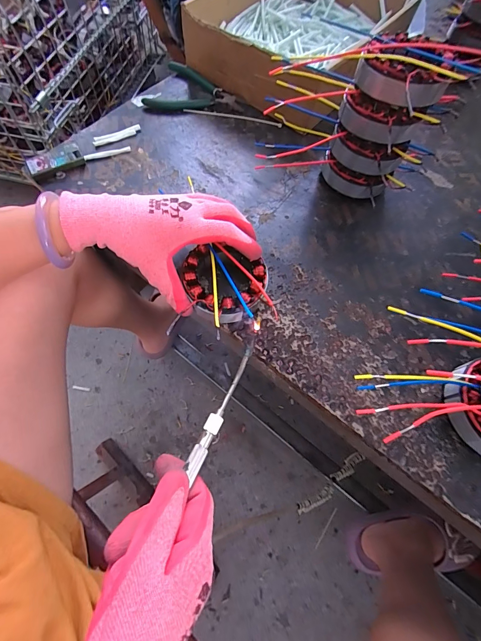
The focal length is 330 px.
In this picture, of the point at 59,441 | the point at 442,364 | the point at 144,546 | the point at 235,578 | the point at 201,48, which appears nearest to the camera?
the point at 144,546

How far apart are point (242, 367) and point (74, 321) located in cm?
29.5

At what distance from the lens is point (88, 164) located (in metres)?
0.41

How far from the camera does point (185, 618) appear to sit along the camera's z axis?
208 millimetres

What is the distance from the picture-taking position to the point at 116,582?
200mm

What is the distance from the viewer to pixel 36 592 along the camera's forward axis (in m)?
0.28

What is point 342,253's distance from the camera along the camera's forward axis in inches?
15.32

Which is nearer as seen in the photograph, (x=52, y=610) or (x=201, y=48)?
(x=52, y=610)

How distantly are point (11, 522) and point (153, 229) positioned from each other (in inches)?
11.00

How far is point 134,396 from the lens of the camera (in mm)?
856

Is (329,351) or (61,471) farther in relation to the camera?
(61,471)

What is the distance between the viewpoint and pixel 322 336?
0.35m

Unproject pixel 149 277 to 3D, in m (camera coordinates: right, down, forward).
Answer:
(-0.085, -0.042, 0.302)

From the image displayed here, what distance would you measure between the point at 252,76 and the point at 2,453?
549mm

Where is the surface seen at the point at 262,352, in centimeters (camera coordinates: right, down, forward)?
(2.1, 2.9, 34.0)

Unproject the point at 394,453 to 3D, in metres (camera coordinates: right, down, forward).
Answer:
(0.136, 0.115, 0.315)

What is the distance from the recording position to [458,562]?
589mm

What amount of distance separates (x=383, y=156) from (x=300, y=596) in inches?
32.47

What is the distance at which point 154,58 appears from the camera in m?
1.20

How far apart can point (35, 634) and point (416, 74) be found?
1.773 feet

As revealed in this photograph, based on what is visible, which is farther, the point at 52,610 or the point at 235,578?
the point at 235,578

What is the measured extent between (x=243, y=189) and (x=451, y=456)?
0.36 metres

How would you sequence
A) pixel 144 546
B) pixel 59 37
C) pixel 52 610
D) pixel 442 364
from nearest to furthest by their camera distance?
pixel 144 546, pixel 52 610, pixel 442 364, pixel 59 37
